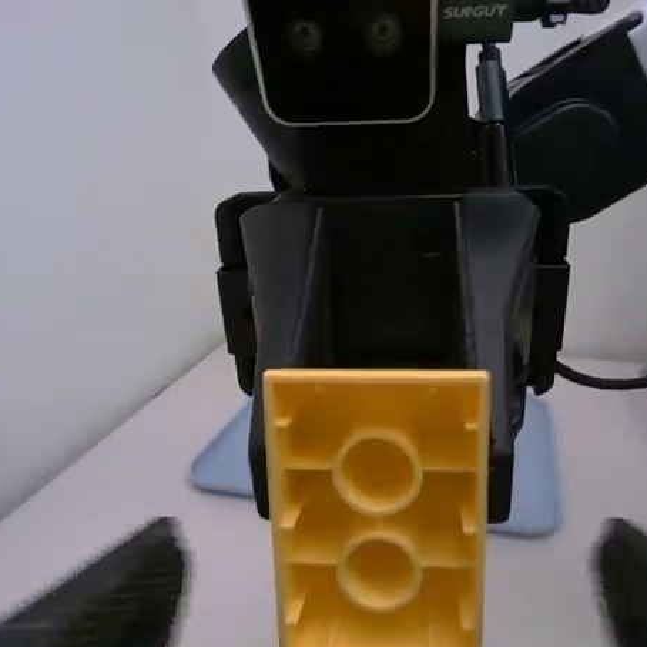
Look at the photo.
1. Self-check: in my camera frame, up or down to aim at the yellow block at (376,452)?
Up
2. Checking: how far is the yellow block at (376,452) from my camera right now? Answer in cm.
8.3cm
